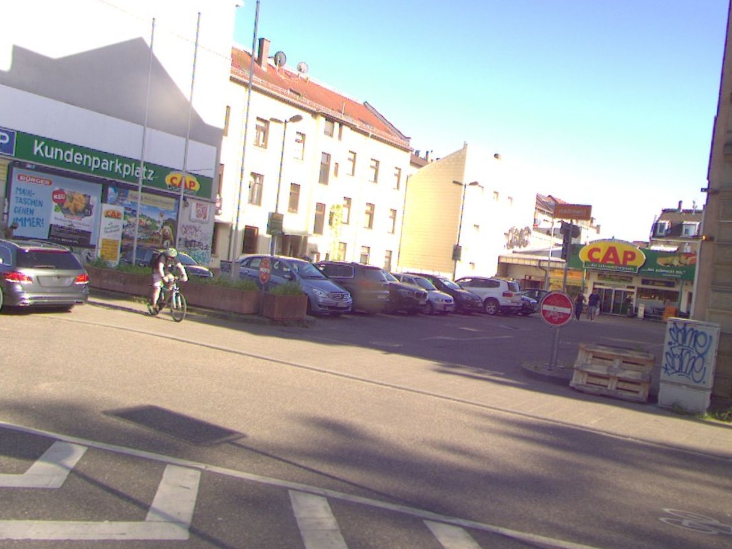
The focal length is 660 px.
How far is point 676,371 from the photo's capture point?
976cm

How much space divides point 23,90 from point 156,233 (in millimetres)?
7785

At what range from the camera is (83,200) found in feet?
97.0

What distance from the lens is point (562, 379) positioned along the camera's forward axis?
1142 centimetres

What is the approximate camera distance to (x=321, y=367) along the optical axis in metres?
11.6

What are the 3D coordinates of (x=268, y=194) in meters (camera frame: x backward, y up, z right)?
(-44.87, 5.06, -6.32)

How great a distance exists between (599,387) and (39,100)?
25.4 m

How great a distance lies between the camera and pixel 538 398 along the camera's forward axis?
10329 mm

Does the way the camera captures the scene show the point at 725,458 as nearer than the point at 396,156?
Yes

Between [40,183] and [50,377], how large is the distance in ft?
73.4

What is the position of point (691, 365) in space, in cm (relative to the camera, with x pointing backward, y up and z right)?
(-964, -136, 506)

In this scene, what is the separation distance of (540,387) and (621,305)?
46.7 meters

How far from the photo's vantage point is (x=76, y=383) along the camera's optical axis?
810cm

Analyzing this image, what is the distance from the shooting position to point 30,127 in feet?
91.0

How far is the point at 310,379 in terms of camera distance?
1034 cm

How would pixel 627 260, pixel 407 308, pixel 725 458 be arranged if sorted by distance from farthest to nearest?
1. pixel 627 260
2. pixel 407 308
3. pixel 725 458

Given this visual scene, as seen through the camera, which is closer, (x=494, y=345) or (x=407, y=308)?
(x=494, y=345)

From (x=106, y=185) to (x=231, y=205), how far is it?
42.9 ft

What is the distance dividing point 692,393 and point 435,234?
45505 mm

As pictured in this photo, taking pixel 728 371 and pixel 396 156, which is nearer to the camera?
pixel 728 371

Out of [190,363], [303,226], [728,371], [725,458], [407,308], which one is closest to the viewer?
[725,458]

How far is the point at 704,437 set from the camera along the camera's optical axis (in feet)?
27.6

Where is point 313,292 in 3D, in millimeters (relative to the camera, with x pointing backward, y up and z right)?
(-19167, -506, -1458)
